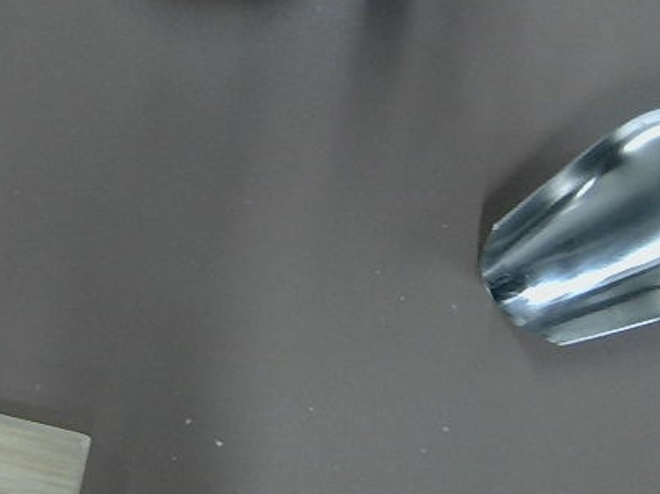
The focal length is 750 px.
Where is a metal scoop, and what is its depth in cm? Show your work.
Pixel: (649, 230)
Opposite edges: (606, 136), (659, 319)
Apparent span = sqrt((659 - 606)**2 + (319 - 136)**2) = 191 px
True span ~ 9.5 cm
Depth = focal length * true span / apparent span = 750 * 9.5 / 191 = 37.3 cm
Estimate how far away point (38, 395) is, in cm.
39.8
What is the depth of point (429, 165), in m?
0.406
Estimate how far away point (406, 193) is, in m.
0.405
